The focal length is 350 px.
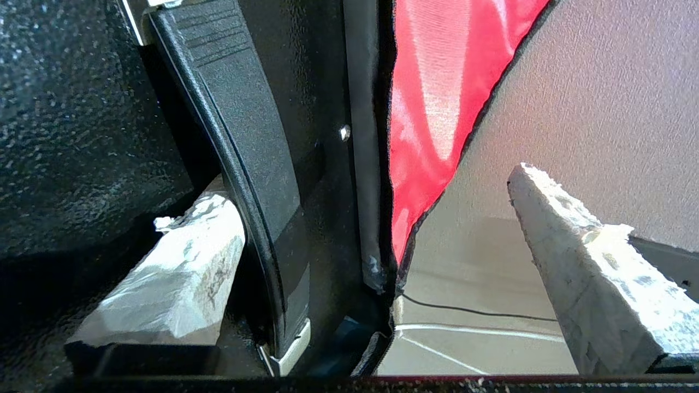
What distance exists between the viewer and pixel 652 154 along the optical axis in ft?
0.980

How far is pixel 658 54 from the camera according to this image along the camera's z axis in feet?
0.849
